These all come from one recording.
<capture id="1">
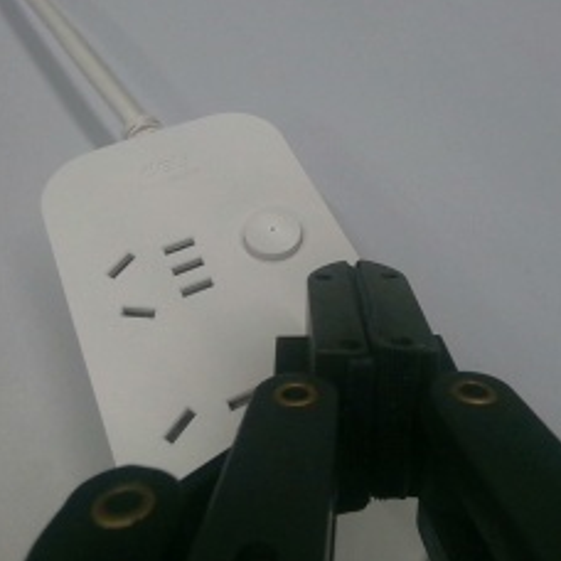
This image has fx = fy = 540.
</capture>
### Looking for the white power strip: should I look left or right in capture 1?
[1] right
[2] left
2

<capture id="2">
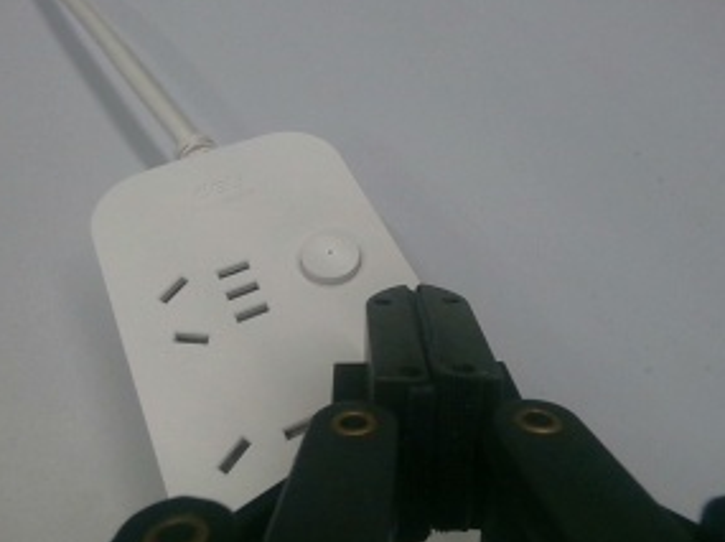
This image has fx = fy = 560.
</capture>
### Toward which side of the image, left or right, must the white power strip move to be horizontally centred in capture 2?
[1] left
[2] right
2

